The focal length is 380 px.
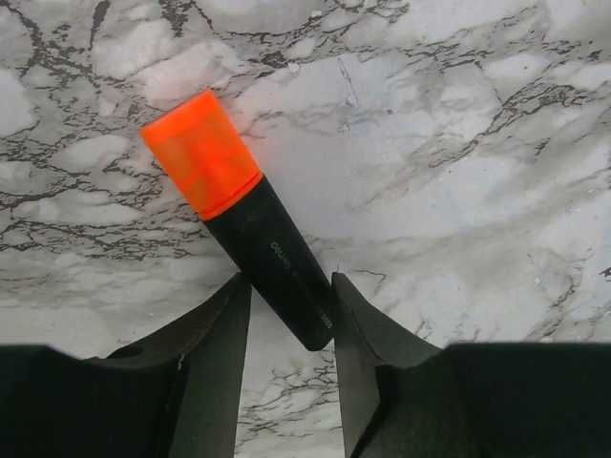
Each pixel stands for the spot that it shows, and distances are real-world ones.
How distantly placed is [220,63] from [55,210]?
0.079 m

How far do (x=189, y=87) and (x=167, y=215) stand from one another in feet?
0.154

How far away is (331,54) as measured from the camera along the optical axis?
12.6 centimetres

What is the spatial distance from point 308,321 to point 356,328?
5.3 centimetres

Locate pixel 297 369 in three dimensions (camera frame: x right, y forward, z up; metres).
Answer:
(-0.006, 0.182, -0.066)

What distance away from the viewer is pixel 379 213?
154 mm

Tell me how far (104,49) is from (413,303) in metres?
0.157

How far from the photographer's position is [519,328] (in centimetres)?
19.3

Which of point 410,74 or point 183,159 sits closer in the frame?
point 183,159

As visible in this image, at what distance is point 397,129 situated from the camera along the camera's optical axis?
140 mm

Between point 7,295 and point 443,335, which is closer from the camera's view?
point 7,295

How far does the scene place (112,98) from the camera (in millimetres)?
122

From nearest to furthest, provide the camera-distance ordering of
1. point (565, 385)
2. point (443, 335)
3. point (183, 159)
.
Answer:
point (565, 385), point (183, 159), point (443, 335)

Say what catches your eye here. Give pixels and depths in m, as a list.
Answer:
- black marker (278, 272): 0.132 m
- marble table (477, 143): 0.147 m
- orange cap (201, 152): 0.113 m

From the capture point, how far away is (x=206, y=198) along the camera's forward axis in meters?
0.119

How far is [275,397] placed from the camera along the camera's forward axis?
0.187 metres

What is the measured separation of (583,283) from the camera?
0.614ft

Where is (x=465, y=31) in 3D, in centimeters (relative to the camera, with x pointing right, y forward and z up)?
(5.5, 13.0, 7.1)
